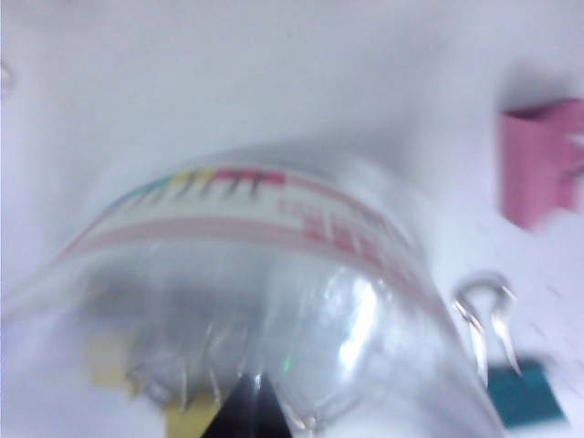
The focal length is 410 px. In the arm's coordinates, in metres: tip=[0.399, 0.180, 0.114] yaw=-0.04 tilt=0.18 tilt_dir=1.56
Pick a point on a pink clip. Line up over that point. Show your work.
Pink clip: pixel (542, 157)
Spot straight below the gripper: (267, 324)
Offset right in the image ≈ 0.059 m
Offset up in the image ≈ 0.050 m
Image right, in the arm's axes = (cos(yaw), sin(yaw)) = (cos(-0.04), sin(-0.04)) = (0.999, -0.040)
Image up, in the arm's axes = (-sin(yaw), cos(yaw)) = (0.040, 0.999)
Move = offset right × image right + offset up × image up = 0.059 × (0.999, -0.040) + 0.050 × (0.040, 0.999) = (0.061, 0.048) m
New position = tip + move = (0.399, 0.180) + (0.061, 0.048) = (0.460, 0.228) m
Length of the move = √(0.061² + 0.048²) = 0.078 m
Lined up before the move (within 0.02 m)? 0.078 ≥ 0.02, so no
